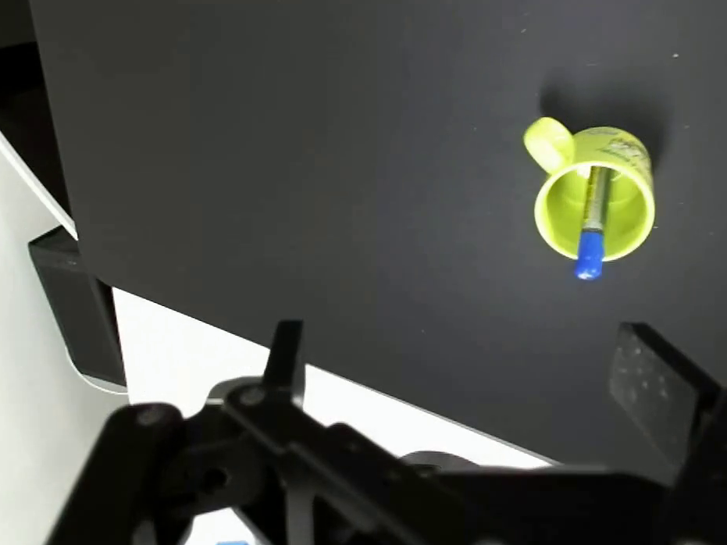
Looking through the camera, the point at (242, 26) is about 59.3cm away.
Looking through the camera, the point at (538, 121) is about 48.5cm away.
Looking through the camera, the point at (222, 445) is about 11.1cm away.
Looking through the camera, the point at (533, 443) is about 73.2cm away.
